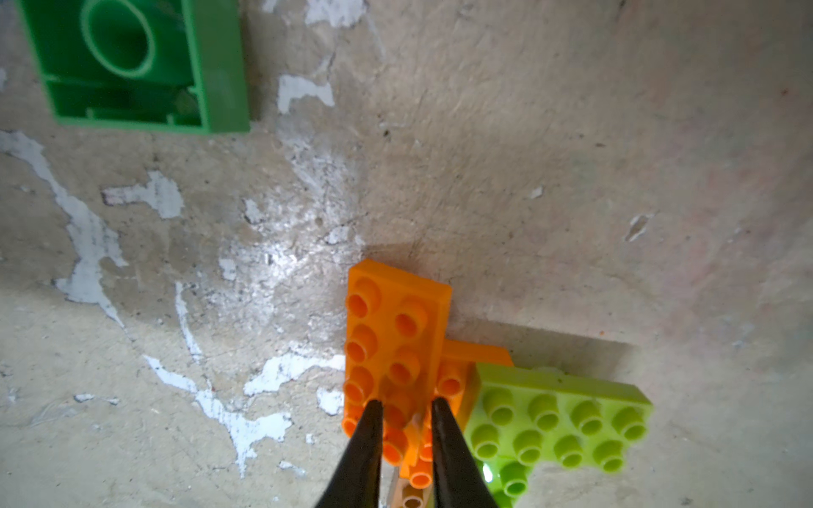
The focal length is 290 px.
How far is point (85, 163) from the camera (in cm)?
8.4
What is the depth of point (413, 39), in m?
0.075
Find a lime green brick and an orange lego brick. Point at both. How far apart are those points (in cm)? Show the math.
Lime green brick: pixel (535, 417), depth ≈ 9.4 cm
Orange lego brick: pixel (396, 304), depth ≈ 8.8 cm
Difference across the image ≈ 5.8 cm
Depth difference = 9.4 − 8.8 = 0.6 cm
Total distance = √(difference across the image² + depth difference²) = √(5.8² + 0.6²) = 5.8 cm
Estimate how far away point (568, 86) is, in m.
0.080
